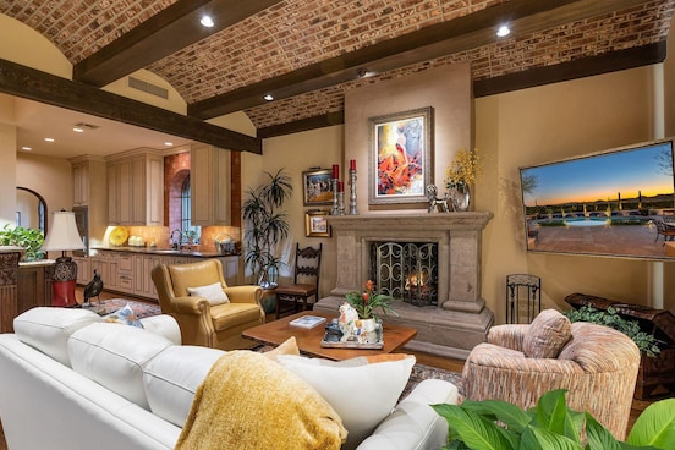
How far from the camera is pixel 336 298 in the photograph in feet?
13.8

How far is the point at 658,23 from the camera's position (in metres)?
2.85

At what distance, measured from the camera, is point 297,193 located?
5.29 meters

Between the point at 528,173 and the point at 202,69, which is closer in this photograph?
the point at 528,173

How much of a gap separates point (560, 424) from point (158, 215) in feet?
22.5

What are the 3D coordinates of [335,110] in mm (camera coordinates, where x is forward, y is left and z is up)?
(4853, 17, 1681)

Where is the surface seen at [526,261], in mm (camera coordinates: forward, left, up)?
(3561, -2110, -405)

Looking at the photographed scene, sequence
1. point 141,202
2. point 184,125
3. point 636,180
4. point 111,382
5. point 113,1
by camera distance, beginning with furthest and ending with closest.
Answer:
point 141,202 → point 184,125 → point 113,1 → point 636,180 → point 111,382

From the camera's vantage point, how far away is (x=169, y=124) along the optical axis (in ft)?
14.5

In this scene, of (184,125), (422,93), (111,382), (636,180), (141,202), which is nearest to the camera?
(111,382)

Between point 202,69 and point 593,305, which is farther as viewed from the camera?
point 202,69

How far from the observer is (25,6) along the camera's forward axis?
3157 mm

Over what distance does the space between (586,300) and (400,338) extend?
193cm

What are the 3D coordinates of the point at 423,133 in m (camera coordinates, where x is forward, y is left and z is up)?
(3.80, -1.01, 1.06)

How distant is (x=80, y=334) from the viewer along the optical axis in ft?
4.59

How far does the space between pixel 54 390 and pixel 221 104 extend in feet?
12.7

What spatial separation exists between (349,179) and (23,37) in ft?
11.6

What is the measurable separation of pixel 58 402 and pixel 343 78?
11.4 ft

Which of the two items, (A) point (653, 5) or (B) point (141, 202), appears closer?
(A) point (653, 5)

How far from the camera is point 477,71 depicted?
370cm

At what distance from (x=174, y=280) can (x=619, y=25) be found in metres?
4.92

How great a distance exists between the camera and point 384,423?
0.99 m

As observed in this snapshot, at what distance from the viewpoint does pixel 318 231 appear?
5.04 meters
